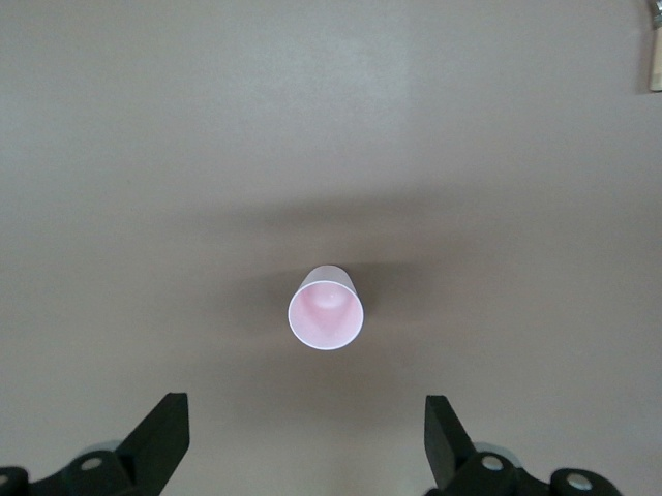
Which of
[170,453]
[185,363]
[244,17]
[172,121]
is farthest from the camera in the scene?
[185,363]

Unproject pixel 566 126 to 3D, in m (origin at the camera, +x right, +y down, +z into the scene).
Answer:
(0.251, -0.137, 0.431)

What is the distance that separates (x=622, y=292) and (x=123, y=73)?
0.623 m

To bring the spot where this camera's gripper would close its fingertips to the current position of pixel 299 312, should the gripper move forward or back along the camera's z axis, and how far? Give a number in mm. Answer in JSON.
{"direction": "forward", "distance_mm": 277}

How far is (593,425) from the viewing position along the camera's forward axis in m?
0.538

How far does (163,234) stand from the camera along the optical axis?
46.7 centimetres

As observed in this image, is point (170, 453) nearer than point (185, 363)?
Yes

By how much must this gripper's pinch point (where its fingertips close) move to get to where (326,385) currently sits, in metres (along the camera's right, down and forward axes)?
(0.000, 0.113, 0.360)

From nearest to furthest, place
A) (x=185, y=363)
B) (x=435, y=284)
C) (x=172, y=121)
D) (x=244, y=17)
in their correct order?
1. (x=244, y=17)
2. (x=172, y=121)
3. (x=435, y=284)
4. (x=185, y=363)

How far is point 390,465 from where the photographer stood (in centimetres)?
55.9

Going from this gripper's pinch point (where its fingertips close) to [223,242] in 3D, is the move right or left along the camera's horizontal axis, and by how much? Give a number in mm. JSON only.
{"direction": "left", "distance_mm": 119}

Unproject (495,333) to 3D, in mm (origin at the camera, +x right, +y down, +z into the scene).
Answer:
(203, 101, 501)

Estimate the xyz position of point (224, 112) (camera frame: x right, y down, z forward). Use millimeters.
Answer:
(-117, -151, 428)

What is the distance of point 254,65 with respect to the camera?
0.415m

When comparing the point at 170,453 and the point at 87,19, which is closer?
the point at 170,453

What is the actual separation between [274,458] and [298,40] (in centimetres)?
52.9

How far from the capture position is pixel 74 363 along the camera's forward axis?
20.32 inches

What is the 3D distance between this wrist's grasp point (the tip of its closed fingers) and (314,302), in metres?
0.316

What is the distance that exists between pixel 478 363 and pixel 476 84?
33.5cm

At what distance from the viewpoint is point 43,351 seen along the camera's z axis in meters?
0.512

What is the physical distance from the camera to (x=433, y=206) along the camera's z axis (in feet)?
1.497

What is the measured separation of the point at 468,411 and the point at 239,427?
30.9cm

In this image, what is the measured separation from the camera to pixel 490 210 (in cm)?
45.7

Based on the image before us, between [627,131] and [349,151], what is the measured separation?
30.3 centimetres

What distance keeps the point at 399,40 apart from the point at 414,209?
0.579 feet

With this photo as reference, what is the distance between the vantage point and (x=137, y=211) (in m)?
0.459

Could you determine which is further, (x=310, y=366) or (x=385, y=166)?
(x=310, y=366)
